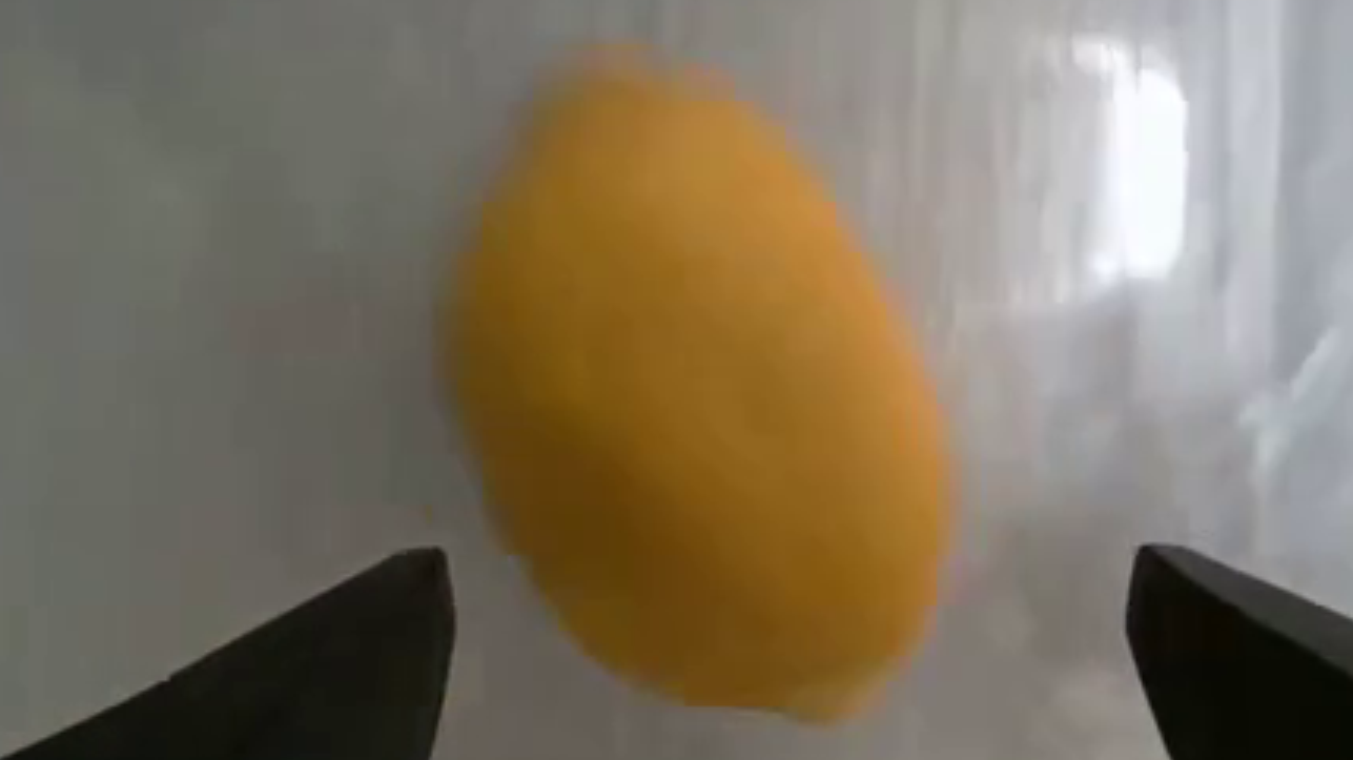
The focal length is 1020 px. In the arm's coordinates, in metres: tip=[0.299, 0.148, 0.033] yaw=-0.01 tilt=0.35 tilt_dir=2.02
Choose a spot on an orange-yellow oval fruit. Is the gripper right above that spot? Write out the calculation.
Orange-yellow oval fruit: at (701, 389)
Where the gripper would land: (807, 529)
Gap right in the picture ≈ -0.016 m
Gap up in the picture ≈ 0.021 m
Picture right, in the arm's axes = (cos(yaw), sin(yaw)) = (cos(-0.01), sin(-0.01)) = (1.000, -0.010)
Picture up, in the arm's axes = (-sin(yaw), cos(yaw)) = (0.010, 1.000)
Move = gap right × picture right + gap up × picture up = -0.016 × (1.000, -0.010) + 0.021 × (0.010, 1.000) = (-0.016, 0.021) m
Goal = tip + move = (0.299, 0.148) + (-0.016, 0.021) = (0.283, 0.169) m
Length of the move = √((-0.016)² + 0.021²) = 0.026 m
Lined up (within 0.02 m)? 0.026 ≥ 0.02, so no
